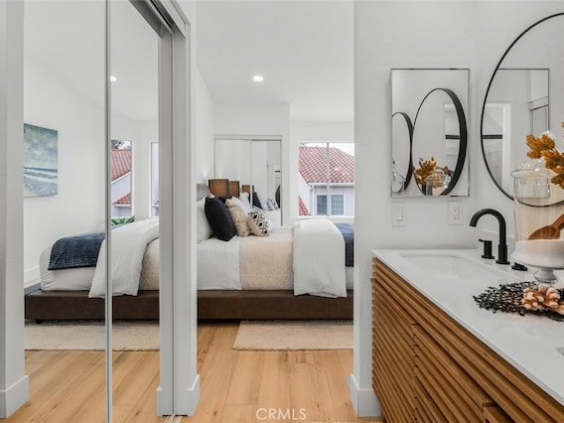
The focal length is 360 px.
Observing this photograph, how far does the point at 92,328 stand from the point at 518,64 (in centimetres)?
199

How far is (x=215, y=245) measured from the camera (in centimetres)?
321

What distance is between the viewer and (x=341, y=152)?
7953 millimetres

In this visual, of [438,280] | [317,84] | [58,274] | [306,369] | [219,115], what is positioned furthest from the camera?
[219,115]

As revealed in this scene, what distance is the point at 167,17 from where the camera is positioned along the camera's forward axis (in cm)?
169

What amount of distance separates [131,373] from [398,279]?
1168mm

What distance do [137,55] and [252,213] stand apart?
7.58 ft

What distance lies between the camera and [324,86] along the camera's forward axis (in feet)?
17.5

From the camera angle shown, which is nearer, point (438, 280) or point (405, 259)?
point (438, 280)

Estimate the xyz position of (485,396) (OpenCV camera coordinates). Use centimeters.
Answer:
(42, 38, 75)

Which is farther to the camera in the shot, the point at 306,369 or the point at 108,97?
the point at 306,369

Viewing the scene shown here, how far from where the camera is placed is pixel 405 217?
6.39 ft

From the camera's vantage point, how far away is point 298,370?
2.38 meters

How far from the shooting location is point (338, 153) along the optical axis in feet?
26.1

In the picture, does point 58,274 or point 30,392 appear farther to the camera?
point 58,274

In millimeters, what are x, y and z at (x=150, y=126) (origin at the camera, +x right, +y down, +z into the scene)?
(-605, -390, 1657)

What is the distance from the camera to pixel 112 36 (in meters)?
1.30

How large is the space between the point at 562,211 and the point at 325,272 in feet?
6.66

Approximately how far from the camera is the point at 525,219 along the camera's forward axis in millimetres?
1255

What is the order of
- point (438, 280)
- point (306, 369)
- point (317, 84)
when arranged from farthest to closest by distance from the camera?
point (317, 84), point (306, 369), point (438, 280)

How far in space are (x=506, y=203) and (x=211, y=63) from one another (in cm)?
378

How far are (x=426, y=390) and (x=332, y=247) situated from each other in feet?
6.81

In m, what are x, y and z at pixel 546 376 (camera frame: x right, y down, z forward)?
(0.42, 0.26, 0.58)
